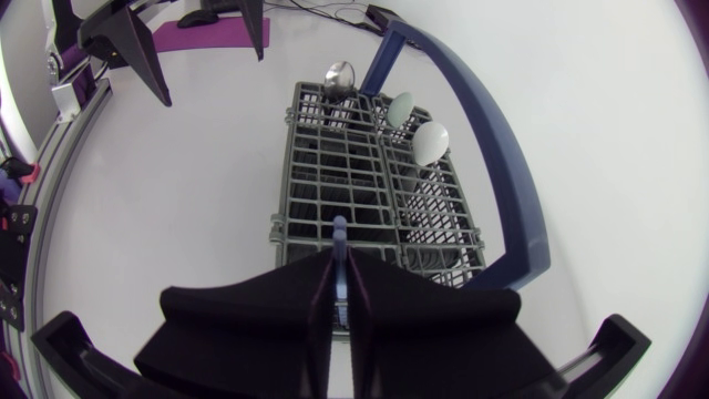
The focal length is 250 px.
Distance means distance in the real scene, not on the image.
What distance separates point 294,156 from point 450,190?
0.422ft

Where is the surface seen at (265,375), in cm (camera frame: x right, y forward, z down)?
(-1.3, 3.2, 3.2)

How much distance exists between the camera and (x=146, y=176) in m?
0.245

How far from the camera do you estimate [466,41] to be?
62.6 cm

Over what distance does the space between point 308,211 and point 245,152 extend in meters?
0.200

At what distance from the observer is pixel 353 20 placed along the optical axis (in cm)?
80.6

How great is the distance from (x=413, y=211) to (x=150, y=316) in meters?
0.258

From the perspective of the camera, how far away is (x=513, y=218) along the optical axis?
0.065 metres

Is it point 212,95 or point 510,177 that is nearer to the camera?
point 510,177

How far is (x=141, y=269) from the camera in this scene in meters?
0.186

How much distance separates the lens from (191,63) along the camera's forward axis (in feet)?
1.312

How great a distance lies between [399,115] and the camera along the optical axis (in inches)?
8.25

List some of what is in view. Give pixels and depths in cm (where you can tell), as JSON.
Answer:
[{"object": "metal spoon", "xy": [340, 75], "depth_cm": 19.7}, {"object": "thin blue utensil handle", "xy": [340, 235]}]

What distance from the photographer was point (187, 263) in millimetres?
210

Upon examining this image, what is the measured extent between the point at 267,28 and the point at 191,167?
510mm

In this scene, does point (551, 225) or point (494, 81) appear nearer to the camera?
point (551, 225)

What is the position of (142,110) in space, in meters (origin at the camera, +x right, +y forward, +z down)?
(-0.330, 0.300, -0.125)

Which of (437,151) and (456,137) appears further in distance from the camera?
(456,137)
